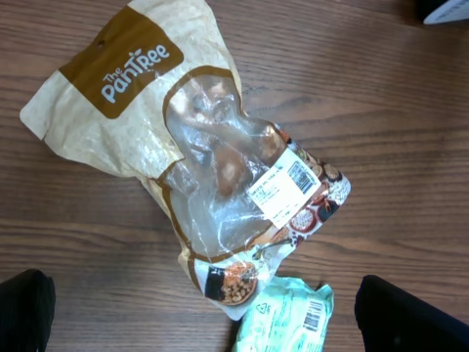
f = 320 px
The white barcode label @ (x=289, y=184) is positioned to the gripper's right.
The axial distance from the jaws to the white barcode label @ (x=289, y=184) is 13.5 centimetres.
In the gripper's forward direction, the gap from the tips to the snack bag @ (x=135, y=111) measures 12.5 centimetres.
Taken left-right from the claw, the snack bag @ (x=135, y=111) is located 4.1 centimetres to the left.
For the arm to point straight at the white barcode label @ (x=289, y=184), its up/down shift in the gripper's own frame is 3.5 centimetres down.
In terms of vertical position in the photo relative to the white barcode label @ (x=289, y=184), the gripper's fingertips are further down.
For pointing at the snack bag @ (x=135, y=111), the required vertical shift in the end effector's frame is up.
